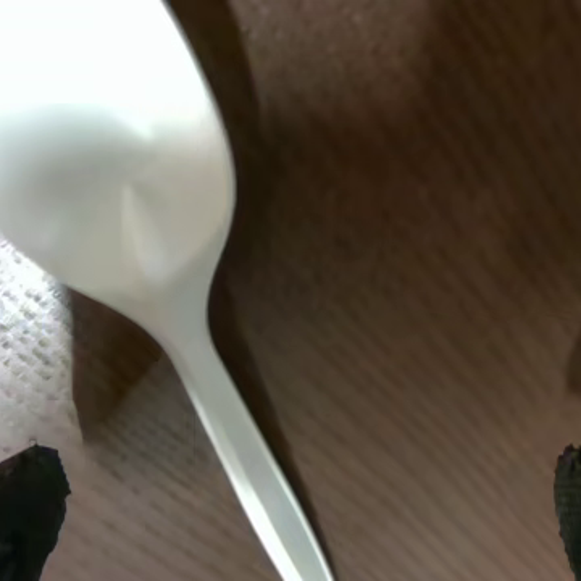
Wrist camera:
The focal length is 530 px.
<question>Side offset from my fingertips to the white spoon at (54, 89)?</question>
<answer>left: 3 centimetres</answer>
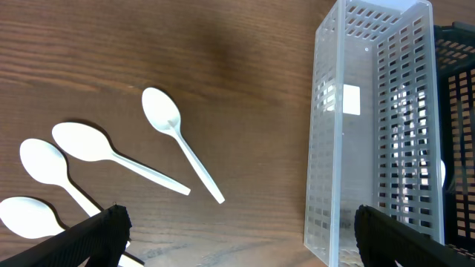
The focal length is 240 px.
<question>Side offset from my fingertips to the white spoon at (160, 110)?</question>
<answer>left: 10 centimetres</answer>
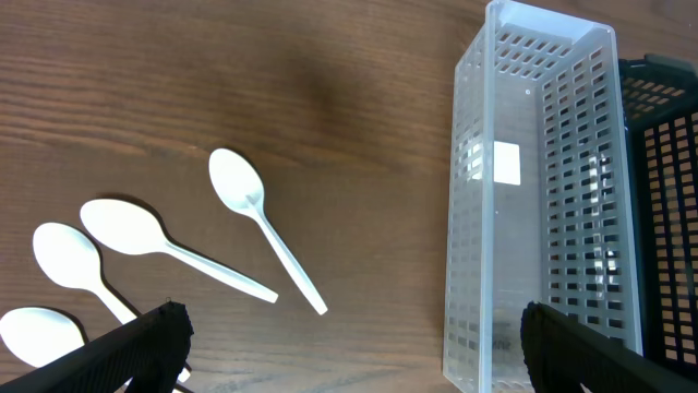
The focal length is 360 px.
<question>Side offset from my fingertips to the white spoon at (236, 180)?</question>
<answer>left: 10 centimetres</answer>
